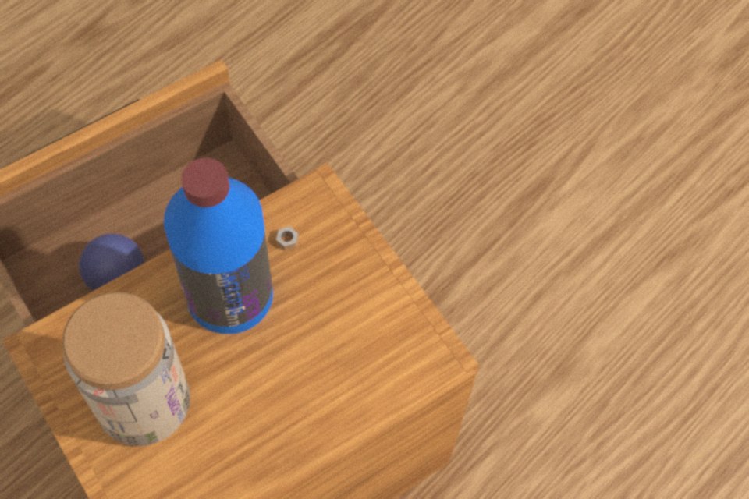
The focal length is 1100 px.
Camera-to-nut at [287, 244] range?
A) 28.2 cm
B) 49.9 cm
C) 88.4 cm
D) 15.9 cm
C)
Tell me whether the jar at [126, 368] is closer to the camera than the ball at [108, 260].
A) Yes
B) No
A)
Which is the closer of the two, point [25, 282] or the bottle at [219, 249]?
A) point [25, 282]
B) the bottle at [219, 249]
B)
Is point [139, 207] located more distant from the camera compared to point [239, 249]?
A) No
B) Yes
B)
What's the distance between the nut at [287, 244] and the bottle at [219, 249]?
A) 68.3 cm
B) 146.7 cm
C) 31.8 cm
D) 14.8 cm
D)
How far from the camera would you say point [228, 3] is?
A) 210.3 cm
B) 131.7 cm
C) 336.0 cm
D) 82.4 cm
B)
